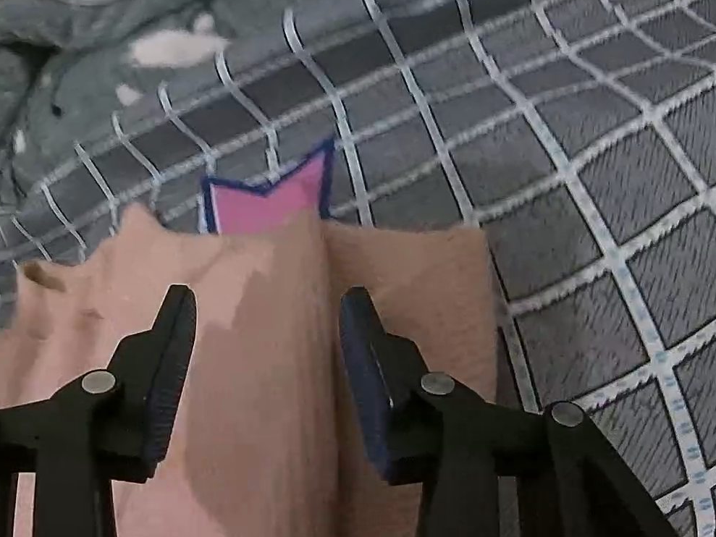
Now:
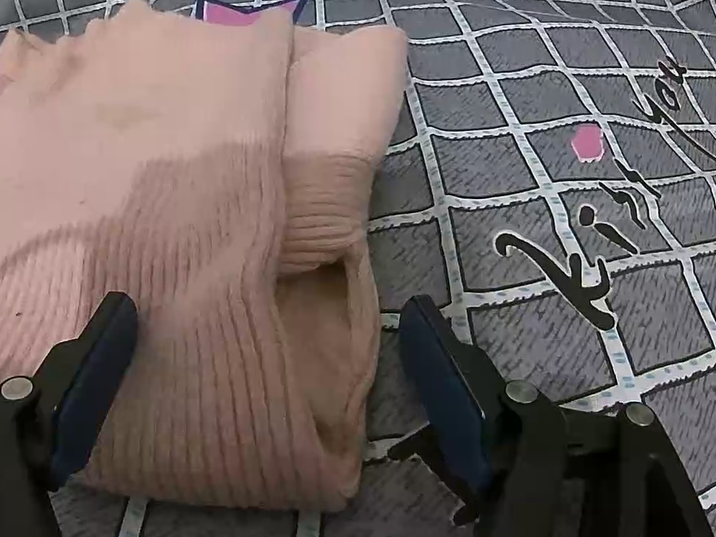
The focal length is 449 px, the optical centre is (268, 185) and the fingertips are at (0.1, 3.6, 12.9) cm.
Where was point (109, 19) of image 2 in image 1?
[116, 238]
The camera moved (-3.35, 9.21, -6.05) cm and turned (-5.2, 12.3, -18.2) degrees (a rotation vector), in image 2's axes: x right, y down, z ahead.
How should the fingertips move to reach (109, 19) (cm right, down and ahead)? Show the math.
In image 1: (116, 238)
Lens distortion: large, but it mostly cancels out here
Corrected for the turn = (116, 238) rotated by (5.2, -12.3, 18.2) degrees = (-3, 129)
Disparity in x = -3 - 109 = -112 px
Pixels from centre = -3 - 268 = -271 px
Depth = (focal length * move right - pixels from centre * move ahead) / disparity = (449 * (-3.35) - (-271) * (-6.05)) / (-112) = (-1504.15 - 1639.55) / (-112) = -3143.7 / (-112) = 28.1 cm
Right of the camera ~ -10.9 cm
Down from the camera ~ -11.4 cm
From the fingertips = (right, down, depth) - fingertips = (-10.9, -11.4, 28.1) - (0.1, 3.6, 12.9) = (-11.0, -15.0, 15.2) cm
Between the fingers? no
